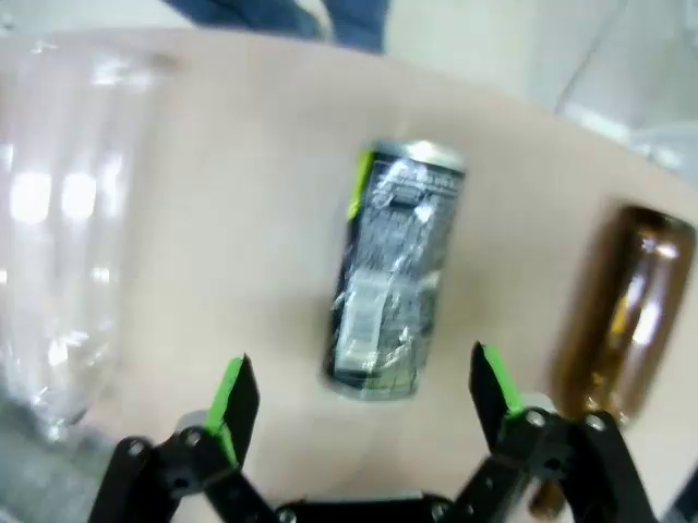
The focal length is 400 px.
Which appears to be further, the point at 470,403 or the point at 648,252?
the point at 470,403

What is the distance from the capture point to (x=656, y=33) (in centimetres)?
78.8

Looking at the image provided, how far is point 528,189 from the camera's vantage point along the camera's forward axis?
7.38 inches

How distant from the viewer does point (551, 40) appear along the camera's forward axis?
834mm

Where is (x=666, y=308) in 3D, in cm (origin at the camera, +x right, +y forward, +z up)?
(16.1, 15.8, -2.1)

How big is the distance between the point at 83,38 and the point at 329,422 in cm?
28.7

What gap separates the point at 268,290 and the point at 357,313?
0.194 ft

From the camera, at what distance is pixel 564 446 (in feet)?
0.277

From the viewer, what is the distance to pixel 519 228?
191 millimetres

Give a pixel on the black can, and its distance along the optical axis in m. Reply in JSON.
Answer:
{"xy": [395, 267], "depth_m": 0.162}

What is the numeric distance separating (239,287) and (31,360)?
0.190 metres

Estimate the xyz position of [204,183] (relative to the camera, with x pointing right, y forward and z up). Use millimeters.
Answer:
(-80, 198, 46)

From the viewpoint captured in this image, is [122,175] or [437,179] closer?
[437,179]

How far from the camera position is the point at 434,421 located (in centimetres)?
20.8

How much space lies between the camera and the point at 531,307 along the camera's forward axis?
0.195m

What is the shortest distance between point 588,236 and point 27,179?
0.352 meters

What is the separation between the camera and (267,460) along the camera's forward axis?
21.9 centimetres
